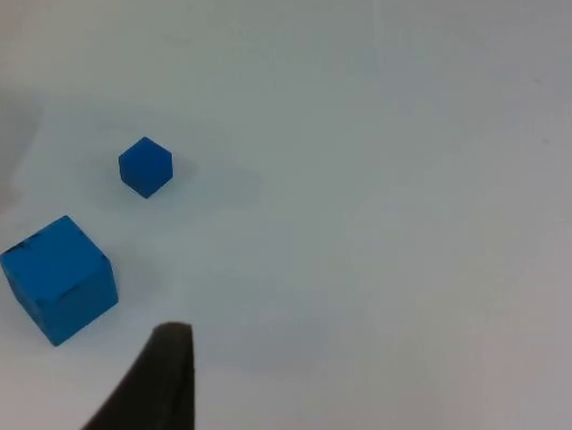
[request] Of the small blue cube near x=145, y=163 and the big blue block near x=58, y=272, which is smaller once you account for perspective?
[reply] The small blue cube.
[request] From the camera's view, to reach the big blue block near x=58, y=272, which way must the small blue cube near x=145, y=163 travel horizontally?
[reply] Left.
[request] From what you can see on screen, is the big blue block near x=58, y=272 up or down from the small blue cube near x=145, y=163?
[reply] Down.
